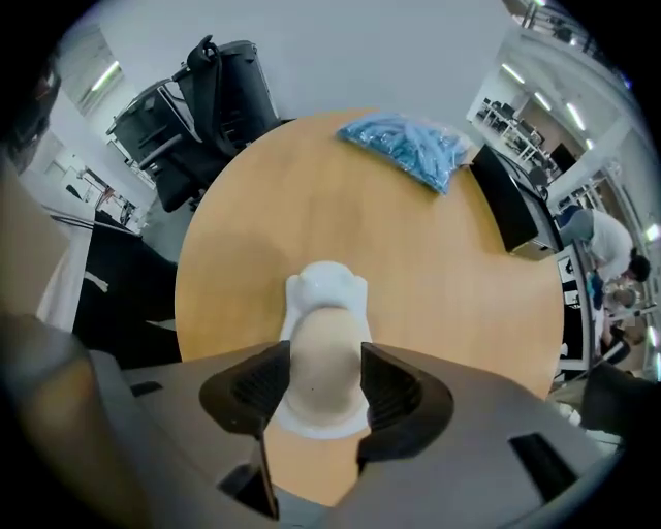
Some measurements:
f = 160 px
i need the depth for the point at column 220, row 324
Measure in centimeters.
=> 17.1cm
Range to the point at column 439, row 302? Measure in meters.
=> 0.180m
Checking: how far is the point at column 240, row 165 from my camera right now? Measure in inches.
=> 10.1in
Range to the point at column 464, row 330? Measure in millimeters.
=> 167mm
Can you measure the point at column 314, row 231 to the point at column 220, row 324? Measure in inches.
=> 7.0in
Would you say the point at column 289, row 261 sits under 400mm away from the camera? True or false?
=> True
